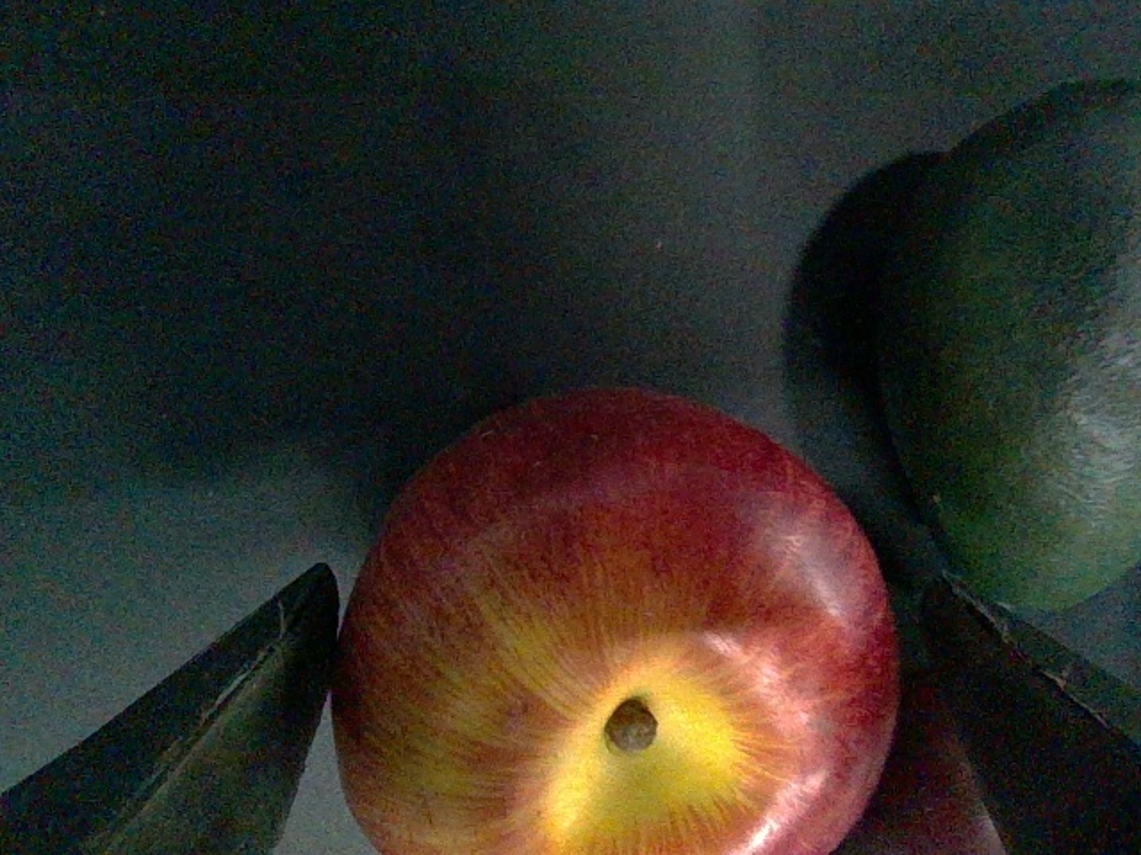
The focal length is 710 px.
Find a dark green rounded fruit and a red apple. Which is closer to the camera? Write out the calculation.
Dark green rounded fruit: pixel (1026, 358), depth ≈ 10.8 cm
Red apple: pixel (617, 624), depth ≈ 7.1 cm
Compare the depths: 7.1 < 10.8
Closer: red apple
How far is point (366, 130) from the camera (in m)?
0.120
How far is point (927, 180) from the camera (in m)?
0.125
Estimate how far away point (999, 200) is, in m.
0.109
